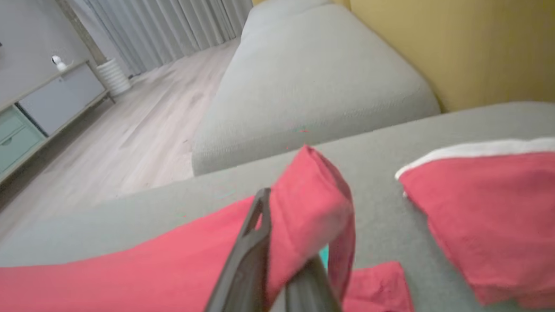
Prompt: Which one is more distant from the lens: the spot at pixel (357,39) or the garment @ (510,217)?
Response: The spot at pixel (357,39)

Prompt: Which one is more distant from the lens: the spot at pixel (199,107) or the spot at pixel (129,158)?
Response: The spot at pixel (199,107)

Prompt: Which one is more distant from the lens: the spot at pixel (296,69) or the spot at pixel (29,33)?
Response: The spot at pixel (29,33)

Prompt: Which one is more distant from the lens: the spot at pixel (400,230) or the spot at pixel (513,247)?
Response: The spot at pixel (400,230)

